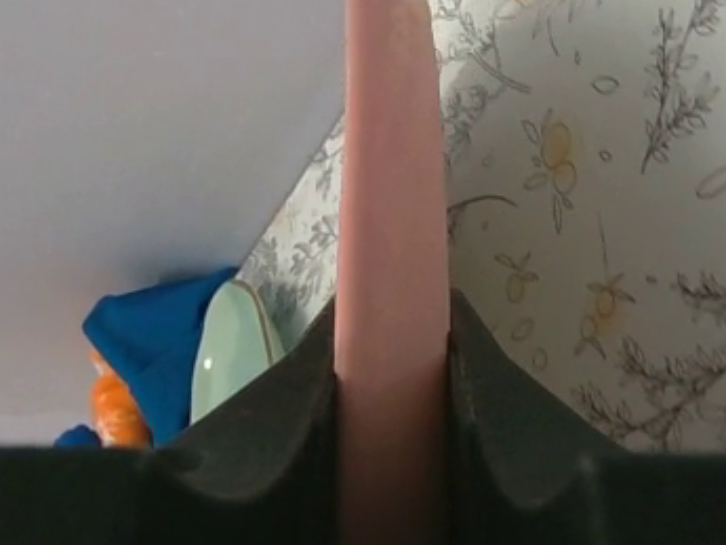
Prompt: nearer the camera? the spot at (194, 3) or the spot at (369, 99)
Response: the spot at (369, 99)

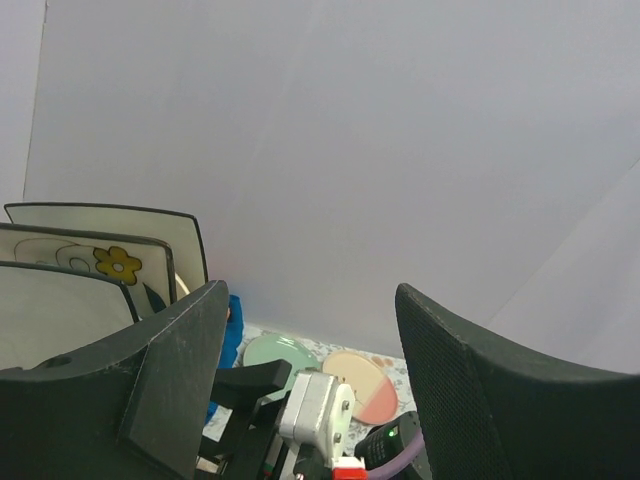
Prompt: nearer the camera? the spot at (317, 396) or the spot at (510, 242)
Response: the spot at (317, 396)

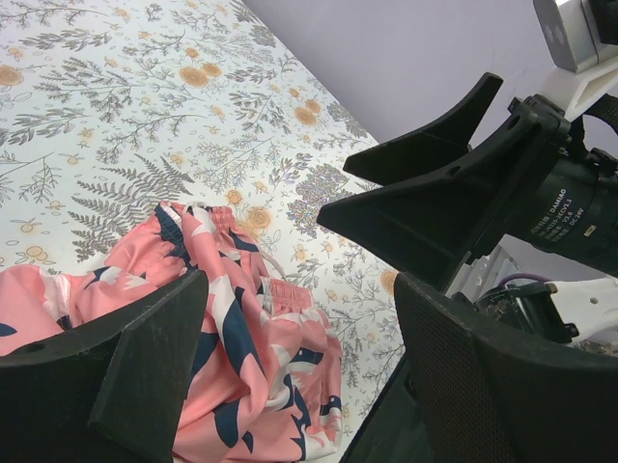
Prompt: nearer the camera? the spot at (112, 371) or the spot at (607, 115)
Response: the spot at (112, 371)

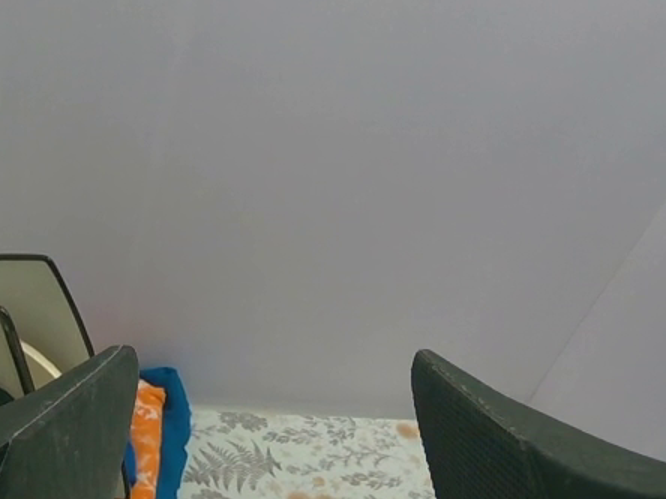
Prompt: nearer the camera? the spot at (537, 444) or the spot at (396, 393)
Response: the spot at (537, 444)

